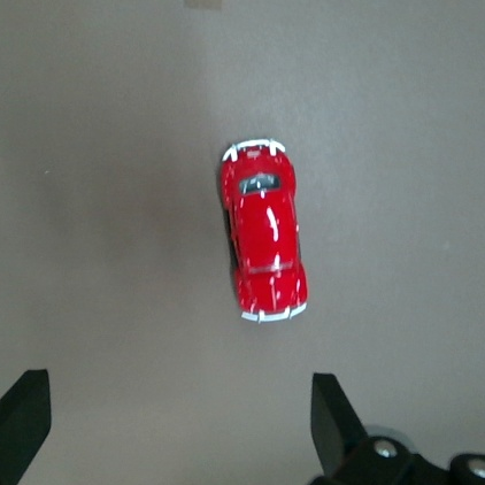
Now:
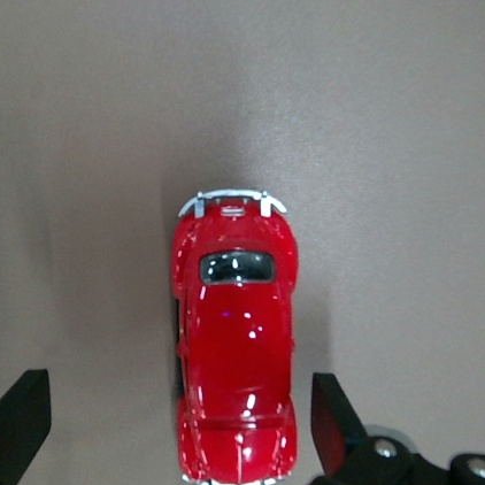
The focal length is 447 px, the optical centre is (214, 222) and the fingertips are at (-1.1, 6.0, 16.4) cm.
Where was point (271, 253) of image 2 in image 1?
[278, 175]
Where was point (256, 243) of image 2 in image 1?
[269, 170]
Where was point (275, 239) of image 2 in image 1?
[280, 167]
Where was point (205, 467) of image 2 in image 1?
[254, 302]
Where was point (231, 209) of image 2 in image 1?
[252, 153]
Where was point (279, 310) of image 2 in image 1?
[286, 207]
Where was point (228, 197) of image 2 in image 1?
[249, 146]
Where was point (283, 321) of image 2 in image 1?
[289, 212]
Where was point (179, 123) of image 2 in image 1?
[215, 104]
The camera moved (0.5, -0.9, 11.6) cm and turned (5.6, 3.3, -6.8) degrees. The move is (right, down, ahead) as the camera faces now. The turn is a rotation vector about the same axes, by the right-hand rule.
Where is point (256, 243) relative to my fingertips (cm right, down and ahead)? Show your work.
Match in image 1: (269, 170)
Lens distortion: small
Corrected for the turn = (269, 170) rotated by (-5.6, -3.3, 6.8) degrees = (246, 219)
Shift in y = 219 - 243 = -24 px
Pixels from centre = 219 - 222 = -3 px
Depth = (focal length * move down - pixels from centre * move ahead) / shift = (447 * (-0.9) - (-3) * 11.6) / (-24) = (-402.3 - (-34.8)) / (-24) = -367.5 / (-24) = 15.3 cm
Right of the camera = (x - centre x) * depth / focal length = (256 - 214) * 15.3 / 447 = 1.4 cm
Down from the camera = (y - centre y) * depth / focal length = (243 - 222) * 15.3 / 447 = 0.7 cm
From the fingertips = (right, down, depth) - fingertips = (1.4, 0.7, 15.3) - (-1.1, 6.0, 16.4) = (2.5, -5.3, -1.1) cm
Between the fingers? no
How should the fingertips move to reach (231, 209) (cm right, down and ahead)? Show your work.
Match in image 1: (252, 153)
Lens distortion: small
Corrected for the turn = (252, 153) rotated by (-5.6, -3.3, 6.8) degrees = (231, 201)
Shift in y = 201 - 209 = -8 px, too small to triangulate
Depth by eye: about 15.2 cm
Right of the camera = (x - centre x) * depth / focal length = (231 - 214) * 15.2 / 447 = 0.6 cm
Down from the camera = (y - centre y) * depth / focal length = (209 - 222) * 15.2 / 447 = -0.4 cm
From the fingertips = (right, down, depth) - fingertips = (0.6, -0.4, 15.2) - (-1.1, 6.0, 16.4) = (1.7, -6.4, -1.2) cm
Between the fingers? no
